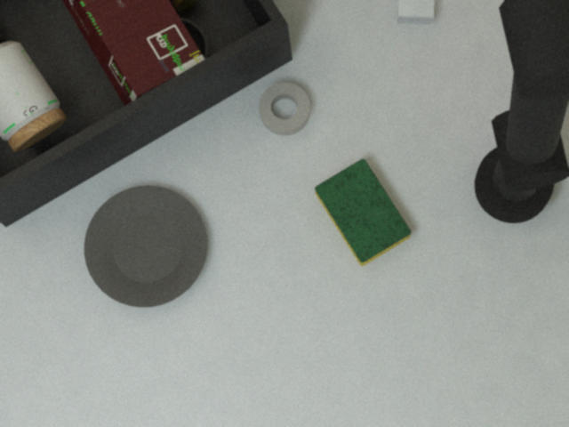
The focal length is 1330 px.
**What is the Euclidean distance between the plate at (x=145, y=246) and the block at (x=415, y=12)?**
Looks like 0.43m.

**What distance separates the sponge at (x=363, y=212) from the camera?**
Roughly 1.54m.

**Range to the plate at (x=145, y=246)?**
Approximately 1.57m.

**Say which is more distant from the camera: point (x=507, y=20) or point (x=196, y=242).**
Point (x=196, y=242) is farther.

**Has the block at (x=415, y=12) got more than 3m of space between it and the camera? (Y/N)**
N

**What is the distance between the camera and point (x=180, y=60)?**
Point (x=180, y=60) sits about 1.53m away.

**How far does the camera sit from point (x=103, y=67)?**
1.56m.

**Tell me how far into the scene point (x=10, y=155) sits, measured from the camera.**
Maybe 1.61m.

